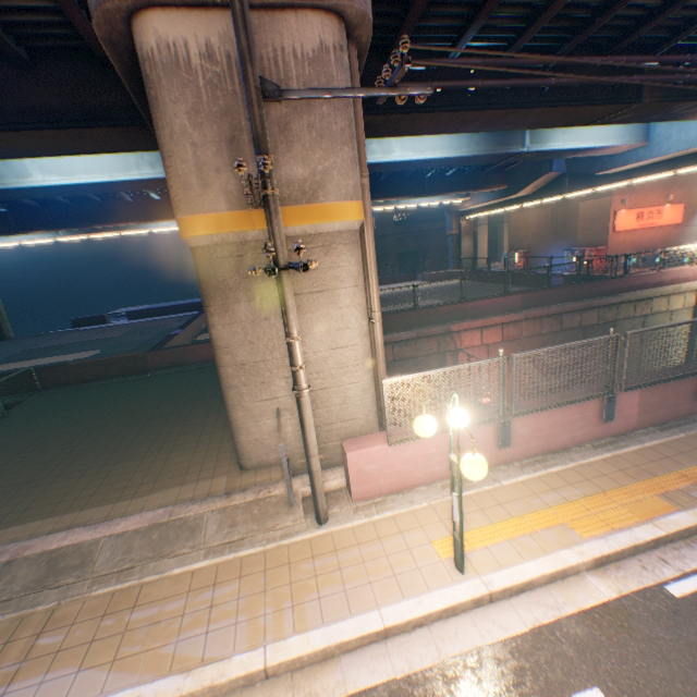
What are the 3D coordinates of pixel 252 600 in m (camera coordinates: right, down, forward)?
(-1.26, 3.31, 4.57)

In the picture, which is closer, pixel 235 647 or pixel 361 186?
pixel 235 647

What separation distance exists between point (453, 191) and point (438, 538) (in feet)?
92.5

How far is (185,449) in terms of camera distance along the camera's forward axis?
829cm

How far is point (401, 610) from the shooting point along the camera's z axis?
13.9 feet

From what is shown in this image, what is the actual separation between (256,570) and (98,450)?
622cm

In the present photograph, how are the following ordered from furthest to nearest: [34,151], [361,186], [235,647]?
[34,151] > [361,186] > [235,647]

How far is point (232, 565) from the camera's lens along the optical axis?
514 cm

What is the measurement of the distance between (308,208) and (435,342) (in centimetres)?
1260

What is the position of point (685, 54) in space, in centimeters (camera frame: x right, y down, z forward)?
(1118, -974, 1156)

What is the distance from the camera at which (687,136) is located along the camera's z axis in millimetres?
16328

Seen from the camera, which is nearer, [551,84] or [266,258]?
[266,258]

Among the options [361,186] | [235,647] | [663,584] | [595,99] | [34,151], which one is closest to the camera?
[235,647]

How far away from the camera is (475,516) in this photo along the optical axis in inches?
217

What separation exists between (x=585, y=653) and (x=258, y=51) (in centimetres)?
901

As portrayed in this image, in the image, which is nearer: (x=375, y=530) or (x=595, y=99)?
(x=375, y=530)

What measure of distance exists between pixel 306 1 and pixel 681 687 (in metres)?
9.68

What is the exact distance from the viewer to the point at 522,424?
6.51 metres

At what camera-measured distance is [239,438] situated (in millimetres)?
6980

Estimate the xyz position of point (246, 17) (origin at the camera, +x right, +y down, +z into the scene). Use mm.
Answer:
(-1140, -3701, 3902)

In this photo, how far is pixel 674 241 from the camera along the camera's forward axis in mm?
29406

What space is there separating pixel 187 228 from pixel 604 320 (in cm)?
2188

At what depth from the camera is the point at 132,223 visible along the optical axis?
24.5m
